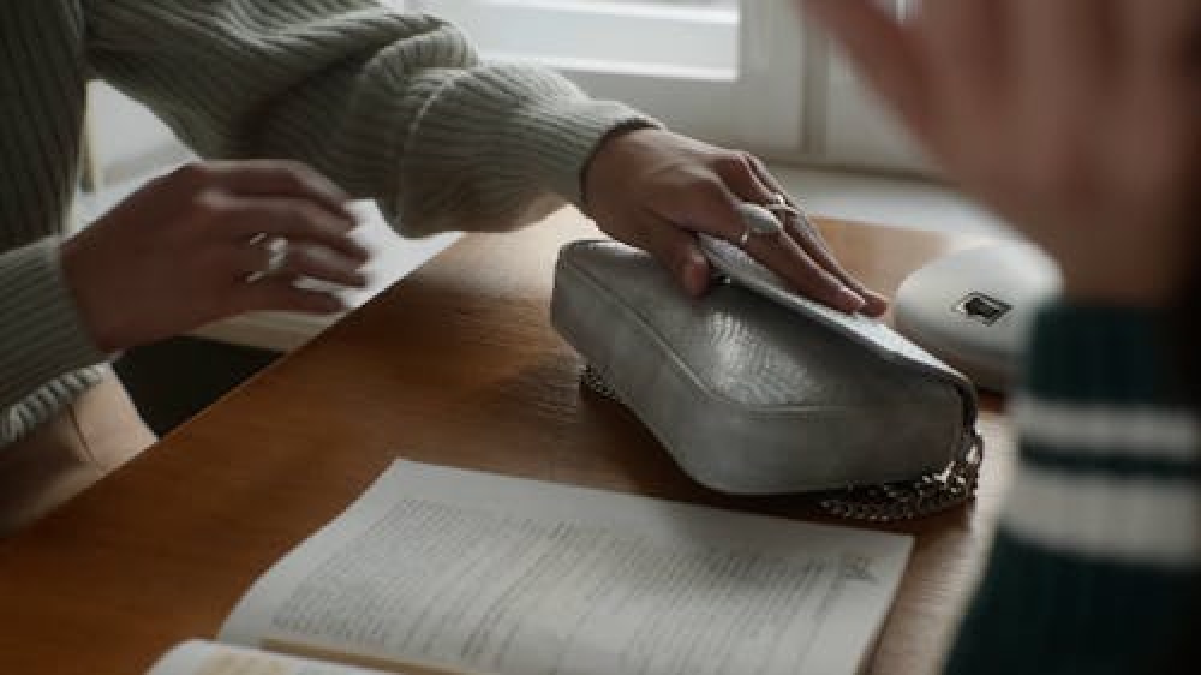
How much more remote from the camera is pixel 839,397 than pixel 1072,85, in meters? A rough figure will do.
0.4 m
What is the distance between the camera and the gray handbag @ 772,383, in meters? A rough figure will do.
1.4 m
Along the viewing direction, how far away is pixel 1194,116, in meters? A rough figure will do.
1.0 m
dist pixel 1072,85 to the gray handbag @ 772,383, in meters? A rough figure will do.
0.4 m
How far into the scene is pixel 685,423, counting from the camera, in meters? A rough figure will do.
1.4 m
I want to know how far pixel 685,423 is from pixel 1194,116. (Unit: meters) A rough figure will do.
0.5 m
